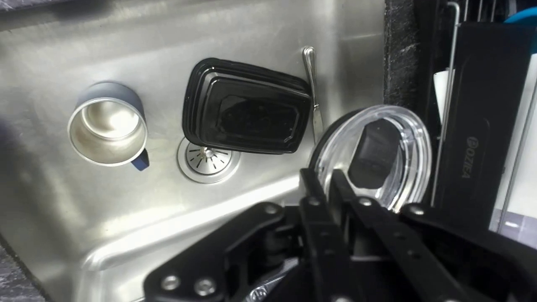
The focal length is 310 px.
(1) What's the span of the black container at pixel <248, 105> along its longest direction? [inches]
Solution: 8.4 inches
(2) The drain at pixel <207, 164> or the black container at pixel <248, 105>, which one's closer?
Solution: the black container
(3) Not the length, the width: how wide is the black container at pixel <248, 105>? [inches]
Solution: 5.6 inches
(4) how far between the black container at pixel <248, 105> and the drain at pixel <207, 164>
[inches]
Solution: 5.9 inches
